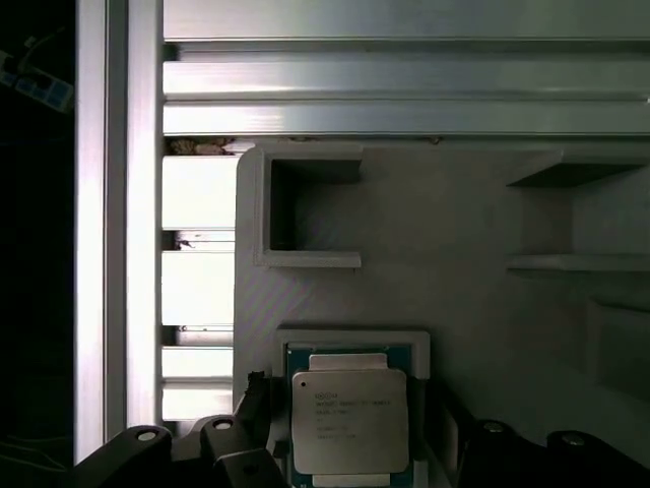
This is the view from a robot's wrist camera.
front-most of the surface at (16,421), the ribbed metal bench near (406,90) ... The ribbed metal bench near (406,90).
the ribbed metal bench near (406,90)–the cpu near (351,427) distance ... 13.5 cm.
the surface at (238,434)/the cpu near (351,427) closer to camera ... The surface at (238,434).
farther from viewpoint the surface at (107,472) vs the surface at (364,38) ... The surface at (364,38).
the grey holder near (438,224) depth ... 16.0 cm.
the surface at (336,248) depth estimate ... 16.1 cm.
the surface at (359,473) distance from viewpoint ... 14.5 cm.
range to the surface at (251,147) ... 16.3 cm.
